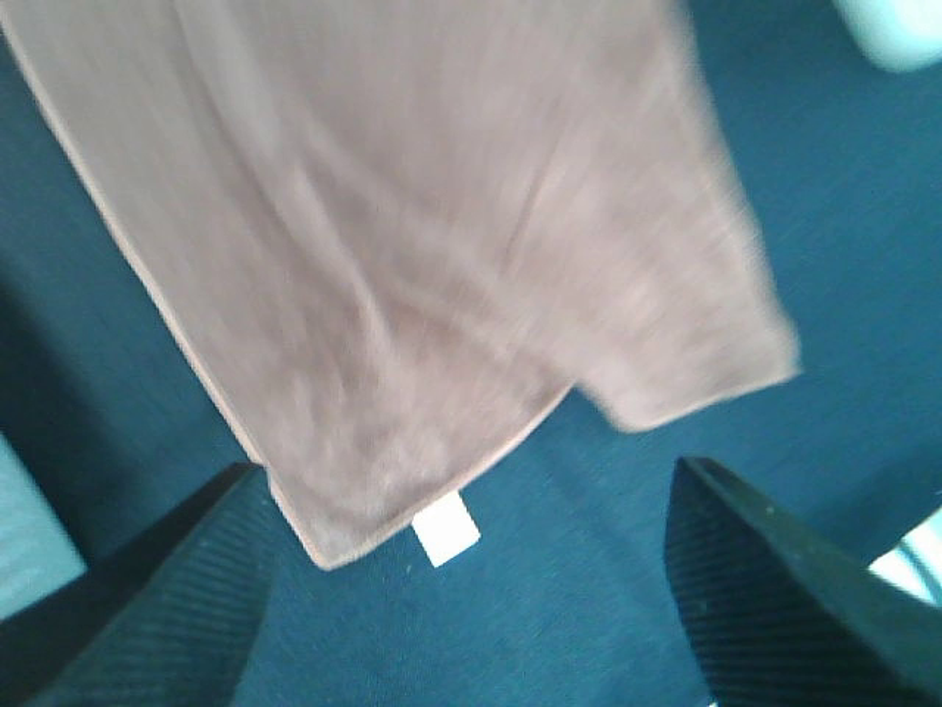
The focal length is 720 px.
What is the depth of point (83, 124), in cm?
39.1
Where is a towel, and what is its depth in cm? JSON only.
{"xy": [412, 249], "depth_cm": 41.7}
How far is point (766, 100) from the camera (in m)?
0.465
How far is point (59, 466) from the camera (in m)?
0.376
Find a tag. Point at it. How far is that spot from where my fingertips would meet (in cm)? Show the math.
Where the fingertips would meet: at (467, 512), depth ≈ 12.1 cm
Tag: at (446, 529), depth ≈ 40.8 cm
Forward = object depth − fingertip depth = 40.8 − 12.1 = 28.7 cm
Right of the fingertips ≈ -1.2 cm
Down from the fingertips ≈ 8.5 cm
Total distance = √(forward² + right² + down²) = √(28.7² + (-1.2)² + 8.5²) = 30.0 cm
